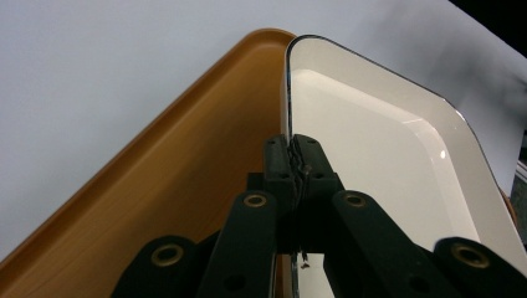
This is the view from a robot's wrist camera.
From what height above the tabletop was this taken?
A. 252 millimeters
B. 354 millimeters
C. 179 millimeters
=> C. 179 millimeters
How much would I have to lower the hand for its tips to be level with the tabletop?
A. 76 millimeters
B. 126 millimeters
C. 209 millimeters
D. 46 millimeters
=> A. 76 millimeters
